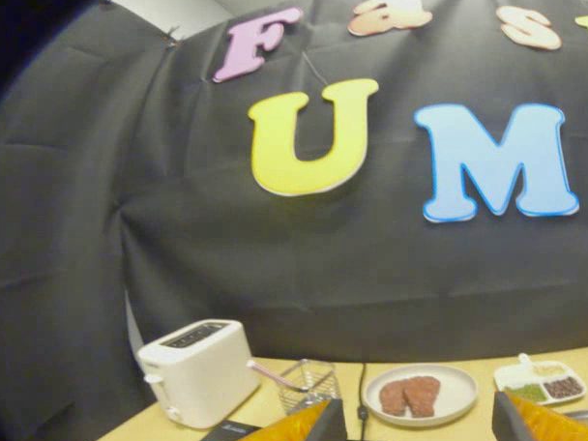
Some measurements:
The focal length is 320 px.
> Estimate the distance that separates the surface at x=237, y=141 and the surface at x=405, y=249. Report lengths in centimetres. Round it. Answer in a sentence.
My estimate is 58 cm.
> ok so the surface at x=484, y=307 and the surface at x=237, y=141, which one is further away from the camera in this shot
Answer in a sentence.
It would be the surface at x=237, y=141.
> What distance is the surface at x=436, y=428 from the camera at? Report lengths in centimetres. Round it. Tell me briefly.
Maybe 35 cm.
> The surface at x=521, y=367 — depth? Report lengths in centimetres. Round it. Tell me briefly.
43 cm from the camera.
